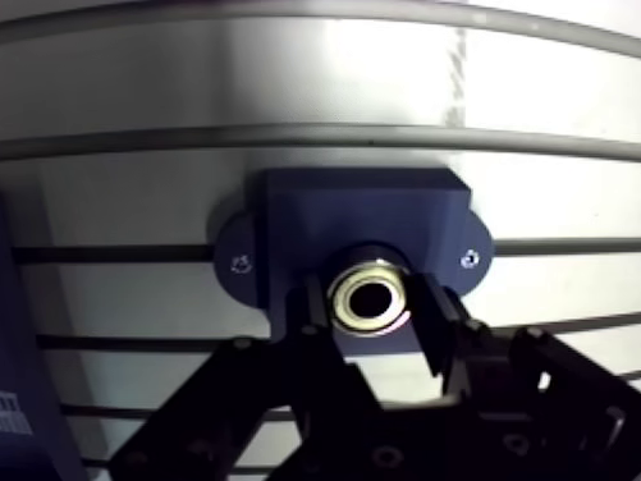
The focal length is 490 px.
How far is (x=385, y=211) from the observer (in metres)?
0.18

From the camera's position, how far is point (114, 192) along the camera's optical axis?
0.19m

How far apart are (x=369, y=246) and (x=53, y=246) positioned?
13.6 cm

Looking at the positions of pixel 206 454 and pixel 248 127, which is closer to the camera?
pixel 206 454

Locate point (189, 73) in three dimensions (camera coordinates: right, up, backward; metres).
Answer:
(-0.047, 0.062, -0.168)

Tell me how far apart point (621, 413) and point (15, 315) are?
9.38 inches

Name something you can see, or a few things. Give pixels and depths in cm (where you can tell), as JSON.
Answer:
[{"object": "metal ring bearing", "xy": [371, 297]}, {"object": "dark blue housing", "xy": [365, 211], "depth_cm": 17.5}]

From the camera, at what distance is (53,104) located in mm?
166

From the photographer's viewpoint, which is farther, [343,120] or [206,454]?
[343,120]

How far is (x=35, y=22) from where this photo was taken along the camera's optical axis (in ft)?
0.51

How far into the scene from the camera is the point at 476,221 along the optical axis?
7.91 inches

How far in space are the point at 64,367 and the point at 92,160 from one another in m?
0.12

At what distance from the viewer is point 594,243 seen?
226mm

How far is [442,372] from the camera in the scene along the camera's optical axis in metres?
0.15

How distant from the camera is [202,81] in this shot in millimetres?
170

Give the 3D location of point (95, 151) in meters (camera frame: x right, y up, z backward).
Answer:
(-0.090, 0.036, -0.180)

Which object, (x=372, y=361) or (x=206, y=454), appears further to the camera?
(x=372, y=361)

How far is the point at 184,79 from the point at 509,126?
0.426ft
